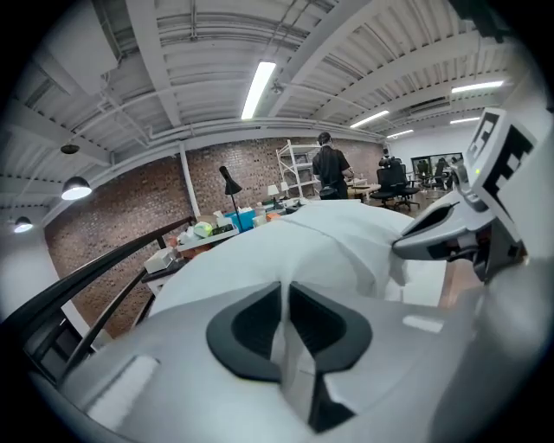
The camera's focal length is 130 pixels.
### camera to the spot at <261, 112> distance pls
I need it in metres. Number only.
2.524

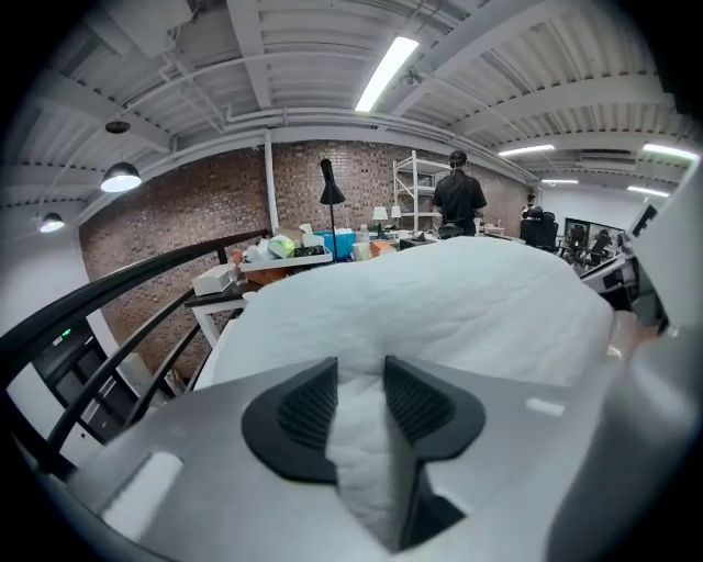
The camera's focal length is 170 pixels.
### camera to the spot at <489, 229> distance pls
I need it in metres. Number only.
3.145

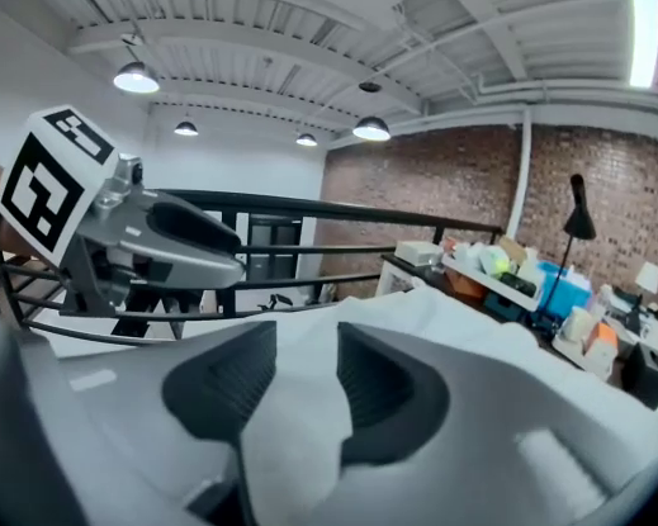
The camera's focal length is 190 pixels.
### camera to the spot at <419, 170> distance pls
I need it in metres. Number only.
3.080

